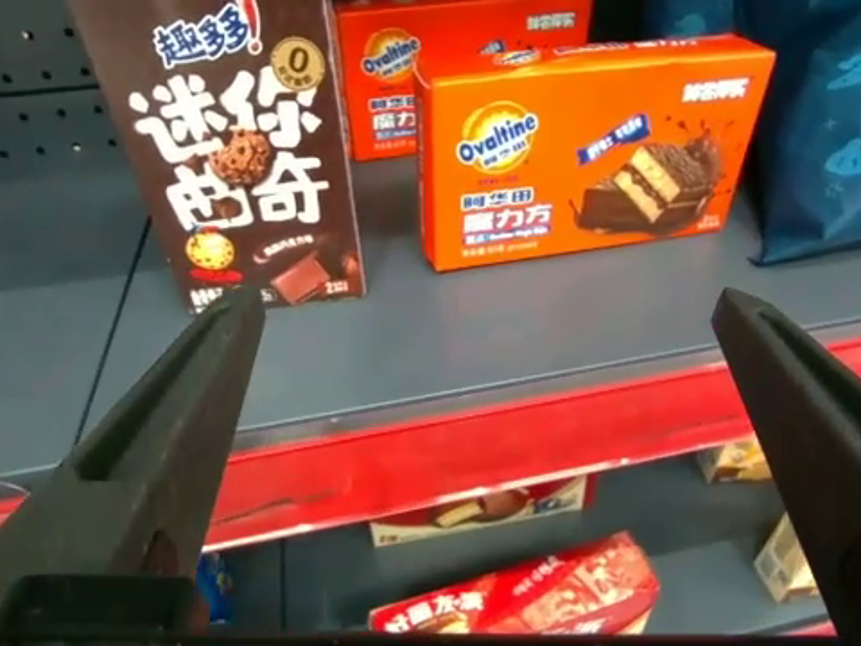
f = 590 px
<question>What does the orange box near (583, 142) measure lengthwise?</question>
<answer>17.5cm</answer>
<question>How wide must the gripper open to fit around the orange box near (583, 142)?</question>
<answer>10.5cm</answer>
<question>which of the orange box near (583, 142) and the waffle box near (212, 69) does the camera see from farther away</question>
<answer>the orange box</answer>
